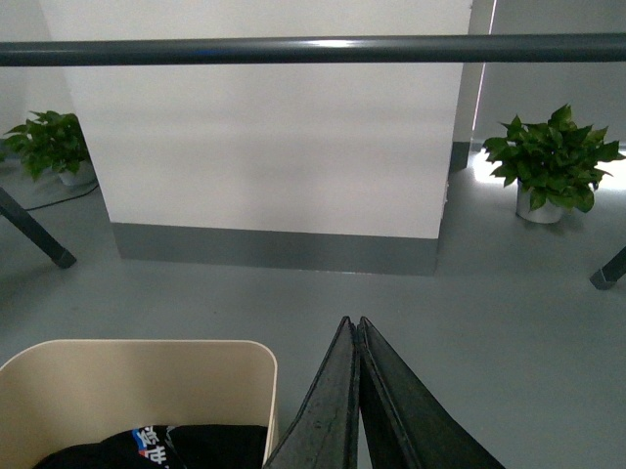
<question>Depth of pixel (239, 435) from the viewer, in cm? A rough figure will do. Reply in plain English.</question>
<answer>It's about 58 centimeters away.</answer>
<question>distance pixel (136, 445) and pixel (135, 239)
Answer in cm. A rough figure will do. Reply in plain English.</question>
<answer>Estimated: 64 centimeters.</answer>
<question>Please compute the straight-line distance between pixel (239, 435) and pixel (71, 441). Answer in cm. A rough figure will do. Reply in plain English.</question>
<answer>My estimate is 26 centimeters.</answer>
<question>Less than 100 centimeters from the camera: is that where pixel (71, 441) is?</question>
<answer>Yes</answer>
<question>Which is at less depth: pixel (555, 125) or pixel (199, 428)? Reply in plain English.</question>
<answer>Pixel (199, 428) is closer to the camera.</answer>
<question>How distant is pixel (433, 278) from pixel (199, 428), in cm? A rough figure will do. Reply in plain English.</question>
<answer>They're about 68 centimeters apart.</answer>
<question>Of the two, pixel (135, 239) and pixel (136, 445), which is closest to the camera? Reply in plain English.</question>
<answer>Pixel (136, 445) sits closer.</answer>
